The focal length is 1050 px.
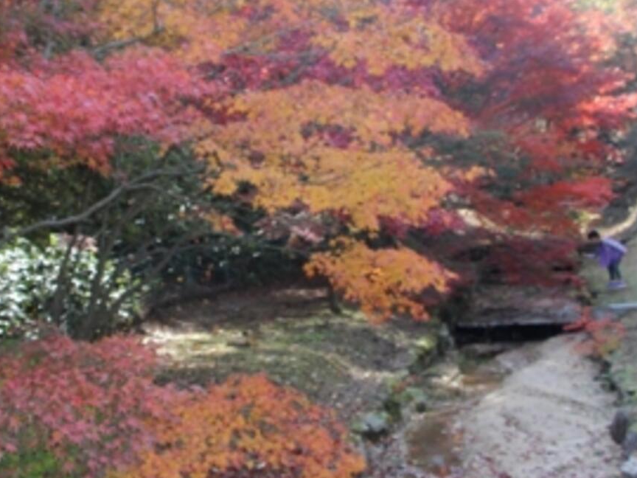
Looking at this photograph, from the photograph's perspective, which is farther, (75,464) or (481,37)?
(481,37)

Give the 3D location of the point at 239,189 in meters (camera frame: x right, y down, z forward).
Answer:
(-0.85, -0.53, 11.13)

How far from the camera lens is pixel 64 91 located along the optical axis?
5975 mm

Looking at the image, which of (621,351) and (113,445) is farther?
(621,351)

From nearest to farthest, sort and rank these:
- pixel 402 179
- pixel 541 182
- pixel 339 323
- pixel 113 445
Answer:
pixel 113 445
pixel 402 179
pixel 339 323
pixel 541 182

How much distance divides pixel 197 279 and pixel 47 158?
8712 millimetres

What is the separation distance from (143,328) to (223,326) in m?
1.11

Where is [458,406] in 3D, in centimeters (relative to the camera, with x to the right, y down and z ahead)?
(162, 196, 1258)

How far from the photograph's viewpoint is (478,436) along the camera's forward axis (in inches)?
442

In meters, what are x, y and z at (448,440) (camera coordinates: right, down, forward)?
(1.33, 2.09, 11.16)

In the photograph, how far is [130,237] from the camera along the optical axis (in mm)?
11422

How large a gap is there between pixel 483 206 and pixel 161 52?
360 inches

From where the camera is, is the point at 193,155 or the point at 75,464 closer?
the point at 75,464

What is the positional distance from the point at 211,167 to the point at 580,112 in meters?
11.4

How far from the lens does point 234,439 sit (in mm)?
8294

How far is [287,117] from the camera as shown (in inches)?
333

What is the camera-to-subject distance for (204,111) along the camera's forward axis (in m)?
9.28

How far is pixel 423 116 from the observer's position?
30.7ft

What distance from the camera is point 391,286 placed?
1071 centimetres

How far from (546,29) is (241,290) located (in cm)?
637

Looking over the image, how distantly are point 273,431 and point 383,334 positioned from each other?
6.66 metres

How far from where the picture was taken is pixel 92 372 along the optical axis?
6965 mm

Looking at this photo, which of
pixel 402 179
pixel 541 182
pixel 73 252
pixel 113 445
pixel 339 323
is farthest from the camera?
pixel 541 182
